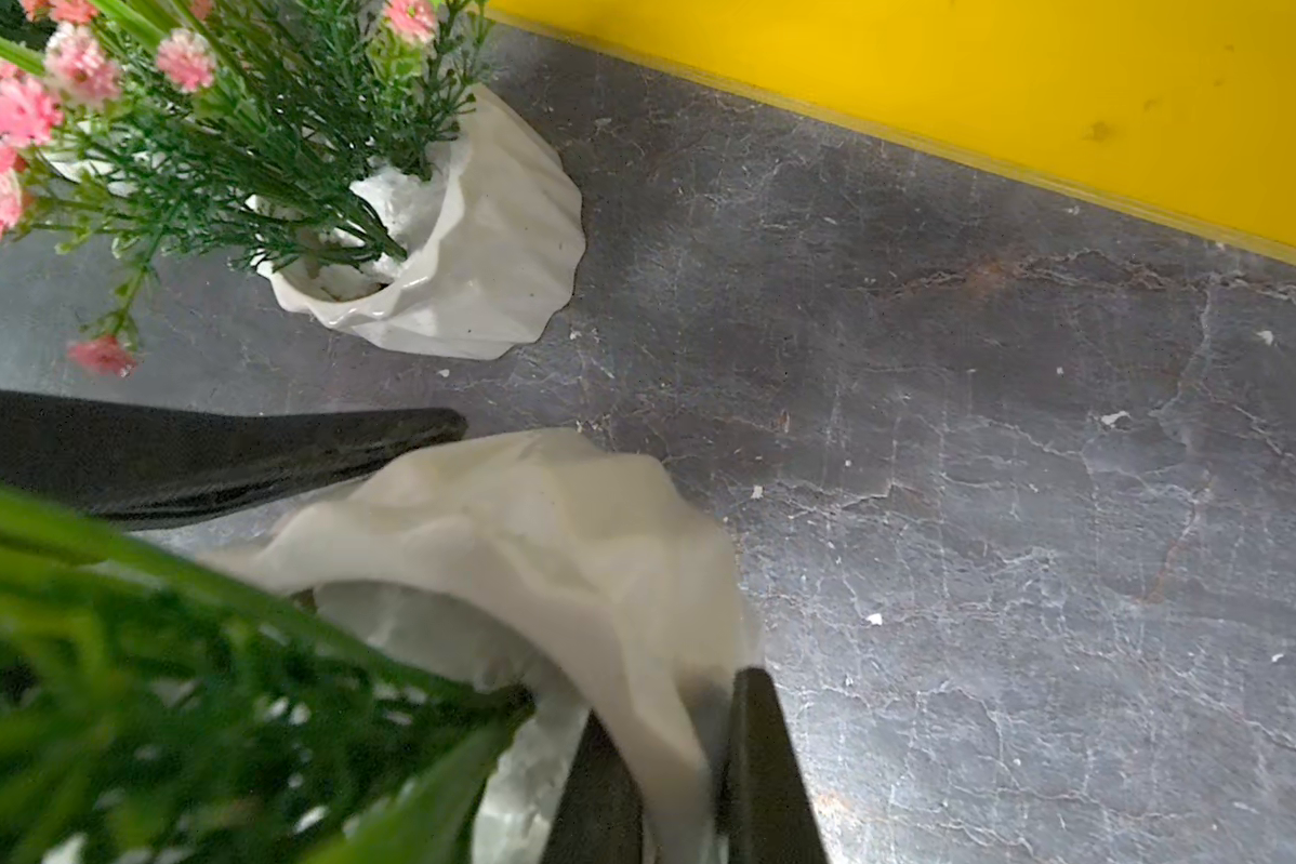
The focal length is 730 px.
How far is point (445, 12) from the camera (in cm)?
19.0
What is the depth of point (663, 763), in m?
0.080
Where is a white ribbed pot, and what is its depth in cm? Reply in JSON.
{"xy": [480, 284], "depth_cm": 22.8}
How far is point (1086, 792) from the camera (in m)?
0.216
